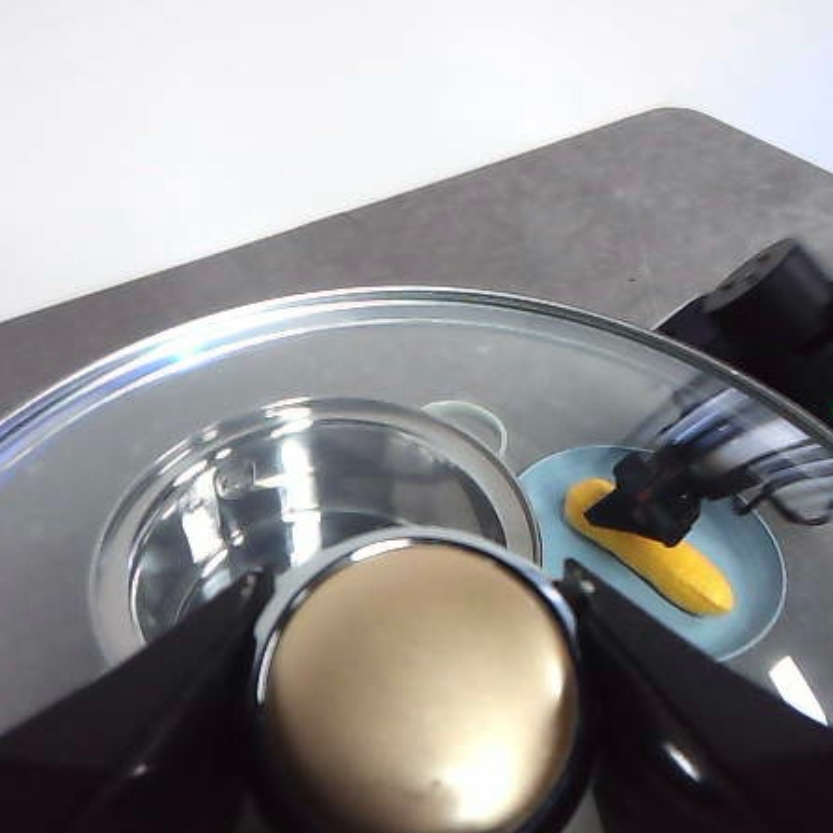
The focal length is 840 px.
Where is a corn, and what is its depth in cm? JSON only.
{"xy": [653, 552], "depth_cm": 59.0}
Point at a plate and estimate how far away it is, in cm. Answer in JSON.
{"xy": [750, 578], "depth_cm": 59.3}
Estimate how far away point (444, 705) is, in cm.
9.8
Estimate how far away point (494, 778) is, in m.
0.09
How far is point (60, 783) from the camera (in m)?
0.07
